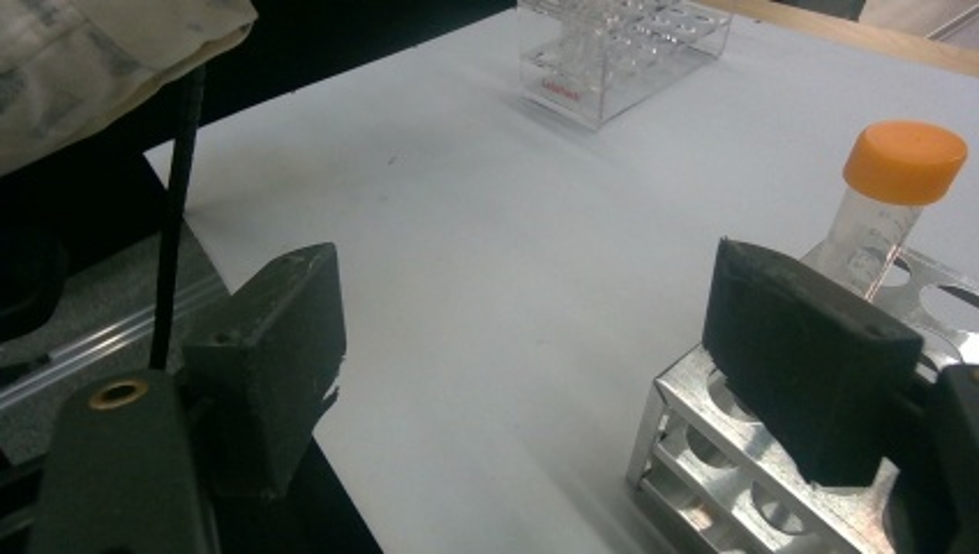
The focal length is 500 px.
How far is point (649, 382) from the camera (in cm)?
22.1
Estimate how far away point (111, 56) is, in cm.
22.1
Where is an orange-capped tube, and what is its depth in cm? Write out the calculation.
Pixel: (908, 155)
Edge pixels: (843, 174), (915, 220)
Size in the image = √((915 − 843)² + (220 − 174)²) = 85 px
Actual size ≈ 2.0 cm
Depth = focal length × actual size ÷ size in the image = 500 × 2.0 ÷ 85 = 11.8 cm
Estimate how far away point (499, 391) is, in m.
0.22
